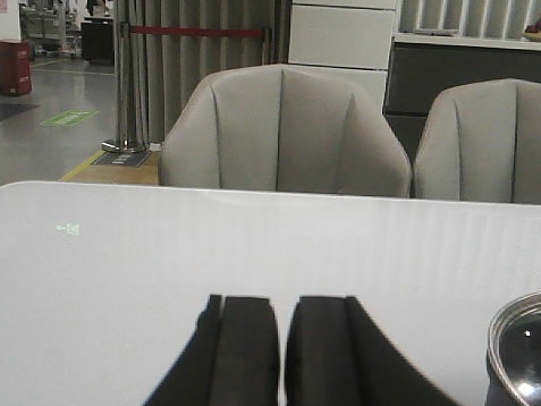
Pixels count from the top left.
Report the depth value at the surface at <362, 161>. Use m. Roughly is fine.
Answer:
It's about 1.09m away.
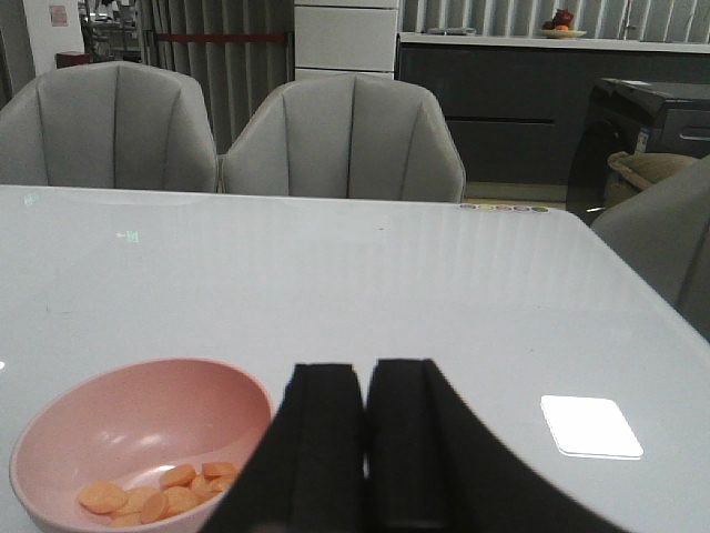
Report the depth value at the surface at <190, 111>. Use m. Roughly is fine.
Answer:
It's about 1.11m away.
